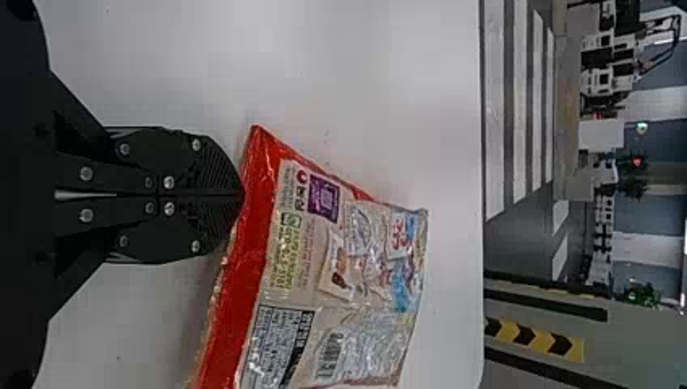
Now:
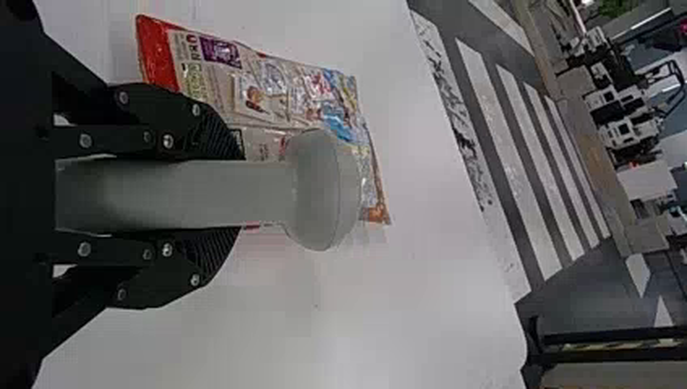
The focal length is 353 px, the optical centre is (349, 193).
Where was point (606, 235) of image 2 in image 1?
[548, 180]
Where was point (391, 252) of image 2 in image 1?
[411, 339]
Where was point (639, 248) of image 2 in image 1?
[569, 195]
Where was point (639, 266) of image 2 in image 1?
[562, 209]
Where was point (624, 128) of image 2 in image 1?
[604, 78]
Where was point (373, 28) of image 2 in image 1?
[443, 60]
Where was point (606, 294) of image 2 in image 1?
[529, 231]
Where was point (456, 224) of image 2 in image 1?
[461, 281]
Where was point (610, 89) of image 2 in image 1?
[609, 33]
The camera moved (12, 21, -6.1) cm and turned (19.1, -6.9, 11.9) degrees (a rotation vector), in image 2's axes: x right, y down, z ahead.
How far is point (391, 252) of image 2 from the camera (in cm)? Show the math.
Same point in image 1: (411, 339)
Lens distortion: small
Without the rotation = (411, 339) rotated by (-19.1, 6.9, -11.9) degrees = (528, 488)
Parallax in y = 488 - 252 = 236 px
Pixels from centre = 488 - 193 = 295 px
Depth = (focal length * move down - pixels from centre * move ahead) / parallax = (353 * 21 - 295 * (-6.1)) / 236 = (7413 - (-1799.5)) / 236 = 9212.5 / 236 = 39.0 cm
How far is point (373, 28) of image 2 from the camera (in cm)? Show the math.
Same point in image 1: (443, 60)
Lens distortion: small
Without the rotation = (443, 60) rotated by (-19.1, 6.9, -11.9) degrees = (465, 161)
Parallax in y = 161 - 28 = 133 px
Pixels from centre = 161 - 193 = -32 px
Depth = (focal length * move down - pixels from centre * move ahead) / parallax = (353 * 21 - (-32) * (-6.1)) / 133 = (7413 - 195.2) / 133 = 7217.8 / 133 = 54.3 cm
